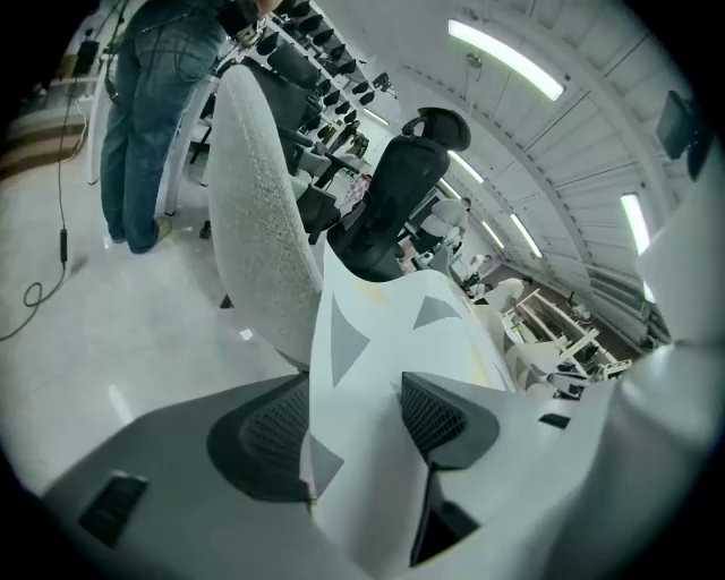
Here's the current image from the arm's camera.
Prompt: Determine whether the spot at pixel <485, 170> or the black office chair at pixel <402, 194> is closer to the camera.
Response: The black office chair at pixel <402, 194>

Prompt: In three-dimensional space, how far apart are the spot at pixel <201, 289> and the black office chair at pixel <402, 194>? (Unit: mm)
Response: 994 millimeters

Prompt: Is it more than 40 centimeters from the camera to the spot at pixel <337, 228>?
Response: Yes

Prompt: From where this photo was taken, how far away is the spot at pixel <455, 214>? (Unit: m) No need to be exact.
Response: 2.21 meters

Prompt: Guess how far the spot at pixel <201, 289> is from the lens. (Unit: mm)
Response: 640 millimeters

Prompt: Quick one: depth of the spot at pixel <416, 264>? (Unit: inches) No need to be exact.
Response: 30 inches

